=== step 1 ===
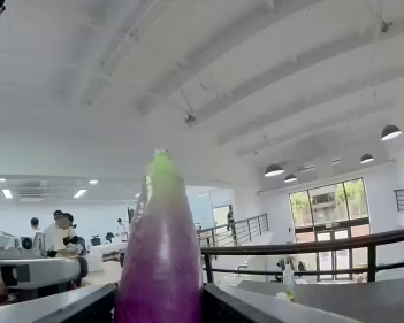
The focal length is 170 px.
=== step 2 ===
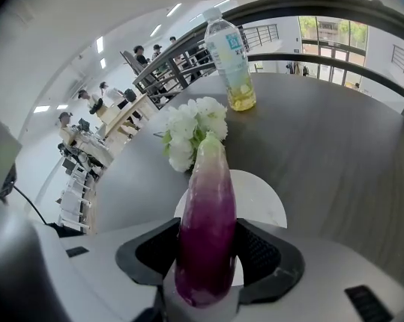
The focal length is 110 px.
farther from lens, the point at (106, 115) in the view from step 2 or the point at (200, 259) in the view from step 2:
The point at (106, 115) in the view from step 2
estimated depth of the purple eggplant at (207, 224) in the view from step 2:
7 cm
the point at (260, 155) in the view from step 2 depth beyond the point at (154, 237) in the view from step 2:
11 cm
